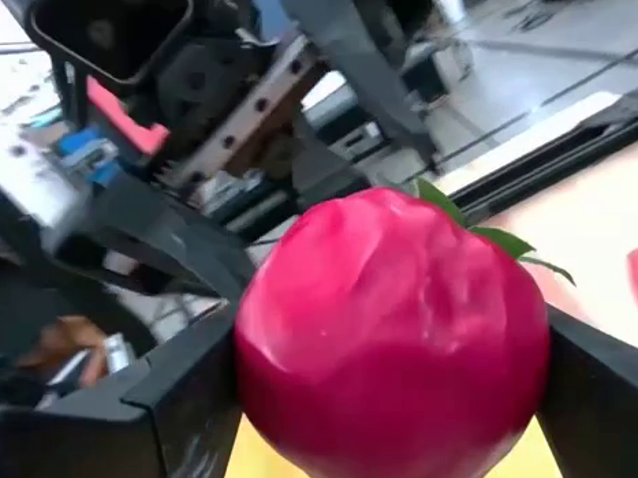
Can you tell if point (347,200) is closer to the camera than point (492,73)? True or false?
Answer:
true
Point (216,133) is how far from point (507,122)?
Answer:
2.948 meters
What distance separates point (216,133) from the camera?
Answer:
0.186 meters
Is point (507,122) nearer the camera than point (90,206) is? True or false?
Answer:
false
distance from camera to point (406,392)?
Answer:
0.072 meters
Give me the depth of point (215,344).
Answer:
0.081 meters
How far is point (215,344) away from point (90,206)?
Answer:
0.121 meters
